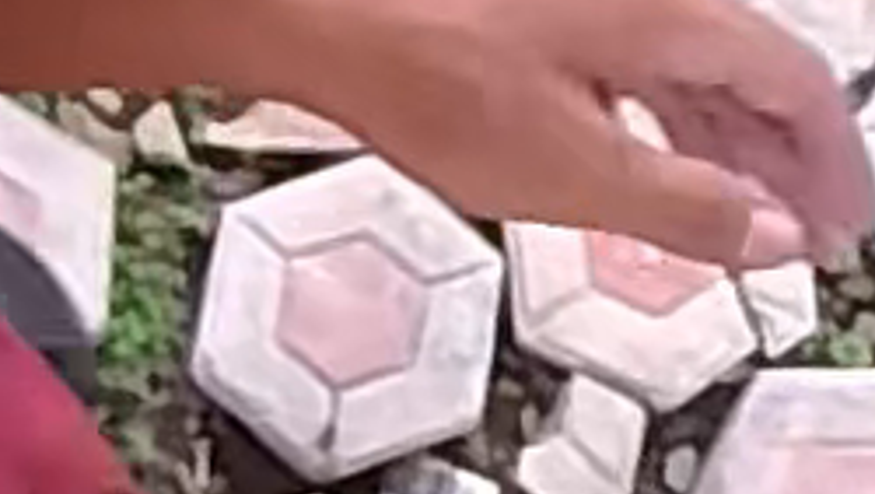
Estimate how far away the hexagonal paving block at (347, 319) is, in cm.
150.4
